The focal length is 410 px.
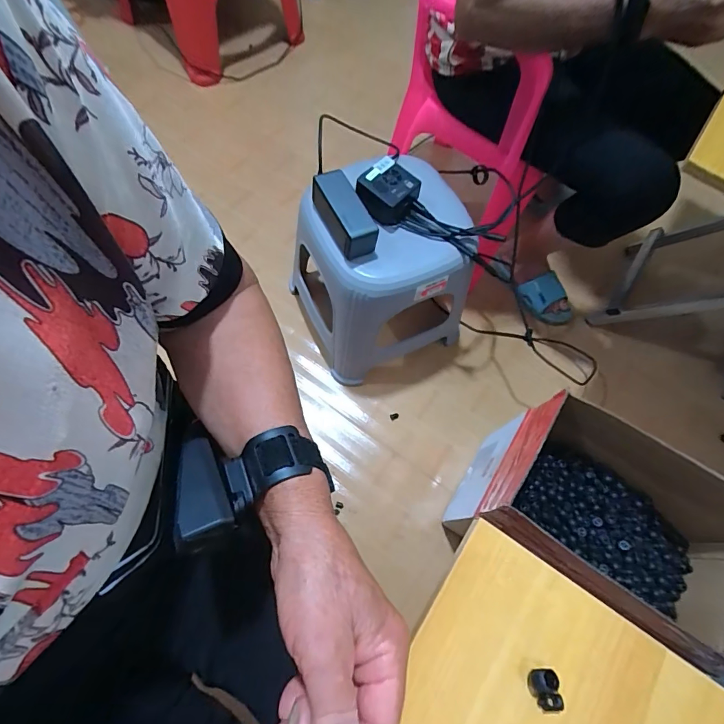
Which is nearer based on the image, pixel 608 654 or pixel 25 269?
pixel 25 269

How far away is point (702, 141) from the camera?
0.495 meters

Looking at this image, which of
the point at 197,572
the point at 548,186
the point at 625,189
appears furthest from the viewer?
the point at 548,186

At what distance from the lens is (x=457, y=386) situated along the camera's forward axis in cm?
89.2

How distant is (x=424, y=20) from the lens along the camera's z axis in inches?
26.65

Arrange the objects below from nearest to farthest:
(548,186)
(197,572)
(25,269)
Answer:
(25,269)
(197,572)
(548,186)

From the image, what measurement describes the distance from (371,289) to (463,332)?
1.176 ft

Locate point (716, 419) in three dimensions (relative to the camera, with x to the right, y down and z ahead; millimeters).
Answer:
(761, 123, 871)

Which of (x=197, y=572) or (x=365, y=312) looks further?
(x=365, y=312)

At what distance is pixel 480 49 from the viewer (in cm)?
60.8

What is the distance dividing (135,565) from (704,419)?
1.063 m

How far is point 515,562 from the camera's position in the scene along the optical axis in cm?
30.3

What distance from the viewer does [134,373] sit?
230mm

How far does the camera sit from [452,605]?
28.8 cm

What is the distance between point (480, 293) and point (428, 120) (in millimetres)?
372

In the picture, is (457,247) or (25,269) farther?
(457,247)

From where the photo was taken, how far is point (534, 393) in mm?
870

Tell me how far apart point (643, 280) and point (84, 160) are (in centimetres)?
117.7

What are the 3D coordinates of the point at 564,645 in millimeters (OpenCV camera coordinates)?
(144, 201, 284)

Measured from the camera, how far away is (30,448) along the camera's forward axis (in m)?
0.178

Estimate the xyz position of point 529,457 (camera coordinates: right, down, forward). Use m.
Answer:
(0.229, 0.131, 0.557)

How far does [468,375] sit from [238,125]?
35.40 inches

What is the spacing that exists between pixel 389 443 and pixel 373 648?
0.631 metres
